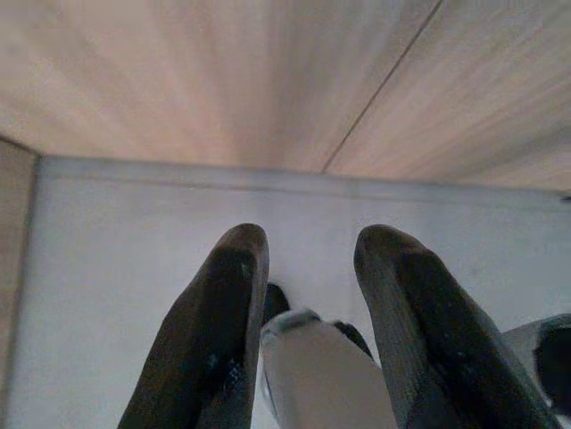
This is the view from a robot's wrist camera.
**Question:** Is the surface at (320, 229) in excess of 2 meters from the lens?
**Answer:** No

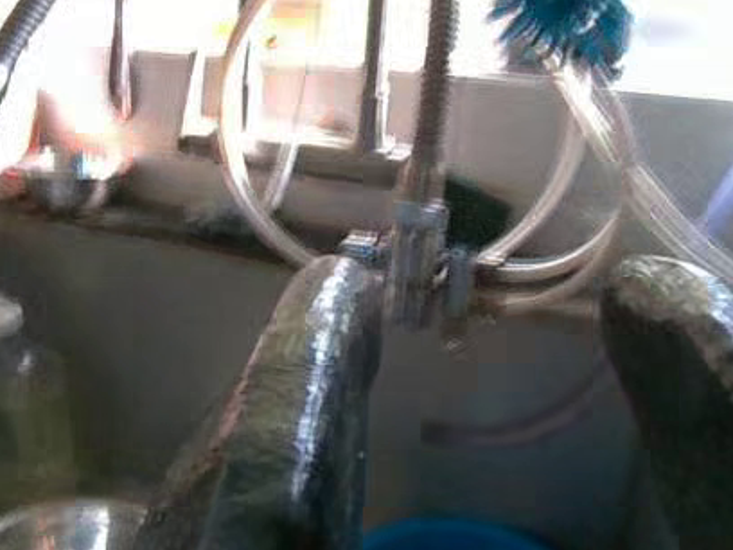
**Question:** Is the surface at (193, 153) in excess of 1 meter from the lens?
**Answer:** No

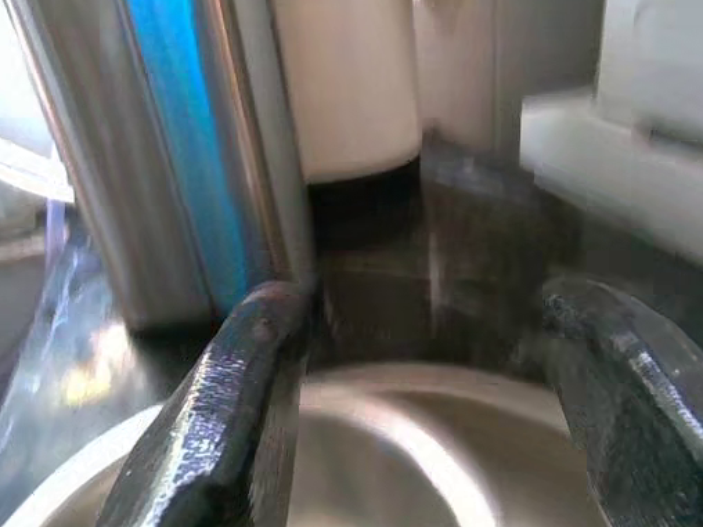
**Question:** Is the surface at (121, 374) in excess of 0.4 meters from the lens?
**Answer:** No

